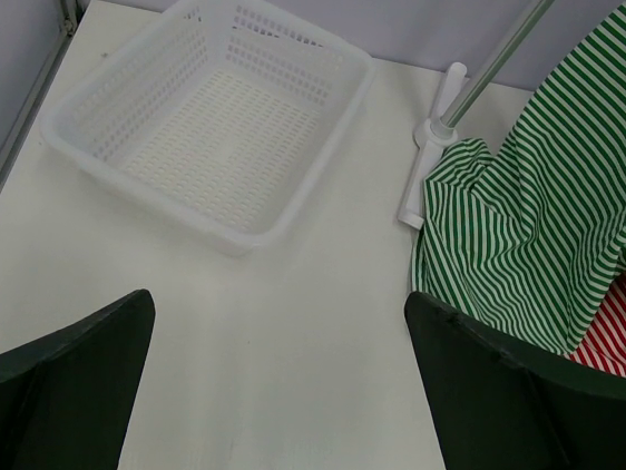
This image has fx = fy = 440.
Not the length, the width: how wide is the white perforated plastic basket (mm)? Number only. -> 262
